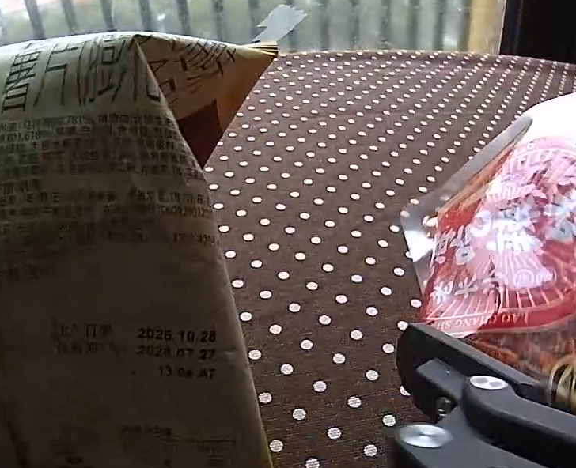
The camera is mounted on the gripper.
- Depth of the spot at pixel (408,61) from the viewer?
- about 14.4 inches
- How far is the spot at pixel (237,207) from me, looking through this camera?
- about 8.4 inches
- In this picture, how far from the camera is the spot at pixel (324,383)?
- about 5.7 inches
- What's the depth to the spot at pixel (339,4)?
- about 68.3 inches
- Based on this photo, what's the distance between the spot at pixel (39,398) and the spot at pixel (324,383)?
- about 3.4 inches
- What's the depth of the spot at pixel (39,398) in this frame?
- about 3.4 inches
